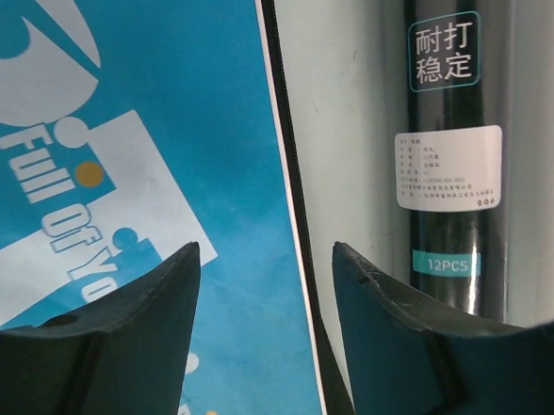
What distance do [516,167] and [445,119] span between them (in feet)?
0.373

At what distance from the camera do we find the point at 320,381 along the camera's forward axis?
223mm

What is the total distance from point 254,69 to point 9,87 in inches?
4.04

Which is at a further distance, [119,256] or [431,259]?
[431,259]

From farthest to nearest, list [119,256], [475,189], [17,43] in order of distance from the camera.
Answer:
[475,189] → [119,256] → [17,43]

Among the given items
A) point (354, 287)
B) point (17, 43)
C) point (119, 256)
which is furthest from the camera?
point (119, 256)

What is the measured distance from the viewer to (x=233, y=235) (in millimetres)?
190

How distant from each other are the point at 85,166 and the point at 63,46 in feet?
0.162

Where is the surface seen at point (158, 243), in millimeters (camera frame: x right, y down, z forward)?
(-58, 18, 179)

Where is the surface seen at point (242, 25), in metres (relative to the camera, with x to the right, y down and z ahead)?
(-0.016, -0.084, 0.169)

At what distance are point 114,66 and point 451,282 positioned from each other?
206 millimetres

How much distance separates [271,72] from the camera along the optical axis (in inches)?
6.98

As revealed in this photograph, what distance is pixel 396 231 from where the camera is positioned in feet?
0.774

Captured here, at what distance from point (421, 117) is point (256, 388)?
0.585 feet

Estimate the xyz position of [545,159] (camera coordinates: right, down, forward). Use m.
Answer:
(0.183, -0.033, 0.251)

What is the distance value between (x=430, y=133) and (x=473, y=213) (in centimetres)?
4.9

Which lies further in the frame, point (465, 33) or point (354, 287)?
point (465, 33)

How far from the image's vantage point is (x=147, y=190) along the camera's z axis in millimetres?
172

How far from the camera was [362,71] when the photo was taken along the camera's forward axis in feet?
0.746

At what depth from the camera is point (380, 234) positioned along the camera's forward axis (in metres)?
0.254

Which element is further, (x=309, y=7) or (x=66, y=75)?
(x=309, y=7)

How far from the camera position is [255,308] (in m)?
0.203

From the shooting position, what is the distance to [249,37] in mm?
171
